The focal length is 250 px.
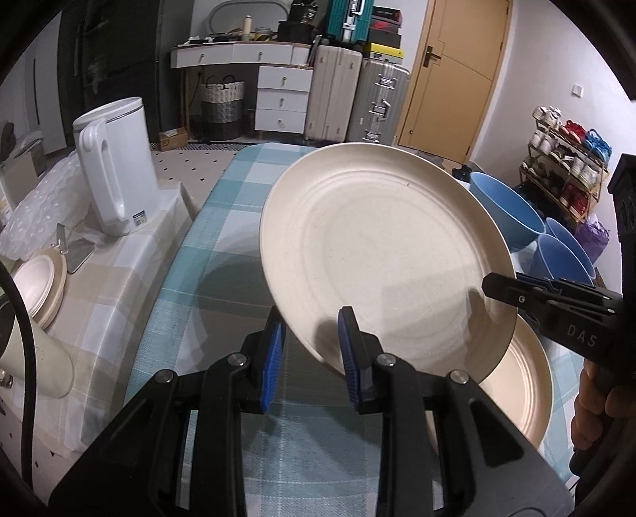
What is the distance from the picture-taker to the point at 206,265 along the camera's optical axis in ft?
0.79

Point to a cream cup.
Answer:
(48, 358)

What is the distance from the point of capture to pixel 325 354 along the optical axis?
0.12m

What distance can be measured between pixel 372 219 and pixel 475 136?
2776 millimetres

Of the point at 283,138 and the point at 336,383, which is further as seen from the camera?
the point at 283,138

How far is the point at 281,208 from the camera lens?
0.526 feet

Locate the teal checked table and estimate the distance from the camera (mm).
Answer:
(222, 223), 292 mm

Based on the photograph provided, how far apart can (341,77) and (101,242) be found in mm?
1644

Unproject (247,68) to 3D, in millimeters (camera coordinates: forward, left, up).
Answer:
(1387, 466, 1316)

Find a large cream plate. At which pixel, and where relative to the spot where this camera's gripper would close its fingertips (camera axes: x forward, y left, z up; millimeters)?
[377,246], offset (43, -48, 36)

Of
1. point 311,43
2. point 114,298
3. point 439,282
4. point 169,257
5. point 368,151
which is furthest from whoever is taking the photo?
point 311,43

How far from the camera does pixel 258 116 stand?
155.1cm

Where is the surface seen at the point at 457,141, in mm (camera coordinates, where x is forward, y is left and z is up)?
(2069, -1551, 1129)

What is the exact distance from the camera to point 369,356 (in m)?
0.08

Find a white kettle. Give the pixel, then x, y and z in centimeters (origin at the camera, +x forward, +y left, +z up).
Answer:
(114, 166), at (27.7, 31.2, 12.9)

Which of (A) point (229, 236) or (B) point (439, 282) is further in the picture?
(A) point (229, 236)

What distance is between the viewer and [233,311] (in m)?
0.21

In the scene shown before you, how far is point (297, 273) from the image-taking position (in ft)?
0.49

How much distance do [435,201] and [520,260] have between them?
322 millimetres

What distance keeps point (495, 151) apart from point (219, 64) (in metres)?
2.71

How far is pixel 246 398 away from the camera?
6.2 centimetres
